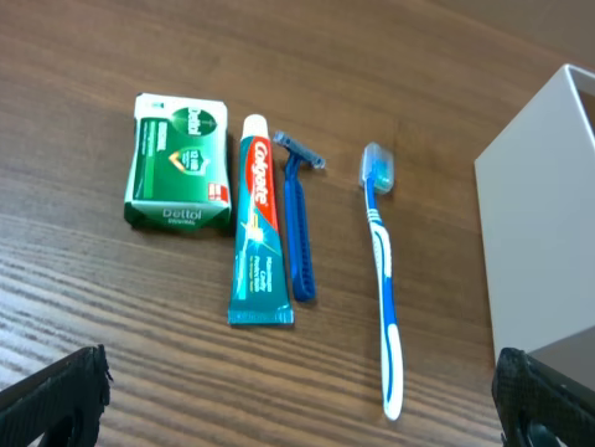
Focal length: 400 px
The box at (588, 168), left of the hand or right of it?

Should be right.

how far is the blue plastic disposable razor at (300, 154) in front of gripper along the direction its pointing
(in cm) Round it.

It's 20 cm.

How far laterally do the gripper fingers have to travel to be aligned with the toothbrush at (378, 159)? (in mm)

Maybe 56 mm to the right.

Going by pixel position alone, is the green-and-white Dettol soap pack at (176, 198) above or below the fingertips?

In the 2D image, the green-and-white Dettol soap pack at (176, 198) is above the fingertips.

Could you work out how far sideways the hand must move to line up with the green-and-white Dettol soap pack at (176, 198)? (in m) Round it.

It comes to 0.07 m to the left.

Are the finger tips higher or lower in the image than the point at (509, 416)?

In the image, the finger tips appear higher than the point at (509, 416).

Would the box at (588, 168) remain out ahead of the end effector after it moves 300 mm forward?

No.

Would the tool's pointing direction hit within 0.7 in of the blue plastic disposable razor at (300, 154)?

Yes.

